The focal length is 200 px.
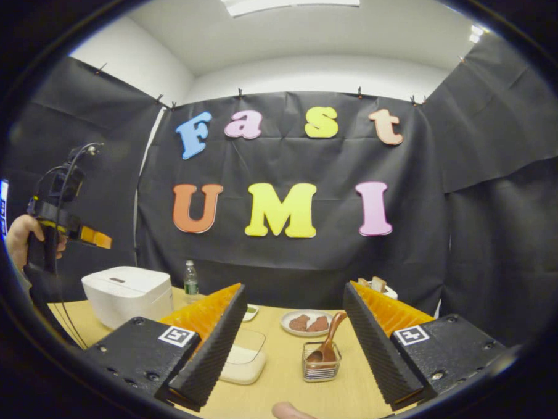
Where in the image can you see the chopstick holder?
(321,369)

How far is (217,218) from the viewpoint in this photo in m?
1.036

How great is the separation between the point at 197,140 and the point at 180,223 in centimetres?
60.7

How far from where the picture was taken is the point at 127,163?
0.928m

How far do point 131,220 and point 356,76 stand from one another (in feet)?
7.063

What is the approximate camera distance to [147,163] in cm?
109.7

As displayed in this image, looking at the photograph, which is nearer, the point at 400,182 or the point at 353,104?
the point at 400,182

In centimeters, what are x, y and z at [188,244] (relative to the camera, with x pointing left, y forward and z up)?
(50.5, 101.4, -21.7)

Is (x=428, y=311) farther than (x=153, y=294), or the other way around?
(x=428, y=311)

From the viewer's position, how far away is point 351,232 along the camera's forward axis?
91.7 centimetres

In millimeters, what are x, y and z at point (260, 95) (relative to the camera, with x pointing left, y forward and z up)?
(145, 1184, 905)

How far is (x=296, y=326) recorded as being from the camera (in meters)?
0.589

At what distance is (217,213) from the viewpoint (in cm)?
104.1

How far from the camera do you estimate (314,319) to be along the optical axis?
0.649m

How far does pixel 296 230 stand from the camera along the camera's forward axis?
3.223 ft

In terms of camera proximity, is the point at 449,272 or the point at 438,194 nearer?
the point at 449,272

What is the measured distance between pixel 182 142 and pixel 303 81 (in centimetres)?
116.1

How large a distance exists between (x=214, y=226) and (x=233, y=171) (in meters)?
0.362
